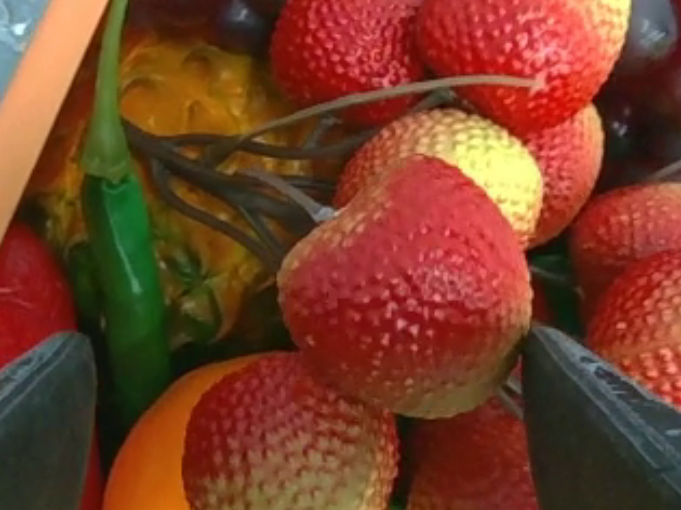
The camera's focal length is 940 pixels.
For the strawberry located at (407, 275), the width is 1.4 inches.
By my estimate, the strawberry located at (407, 275) is 5.3 inches from the camera.
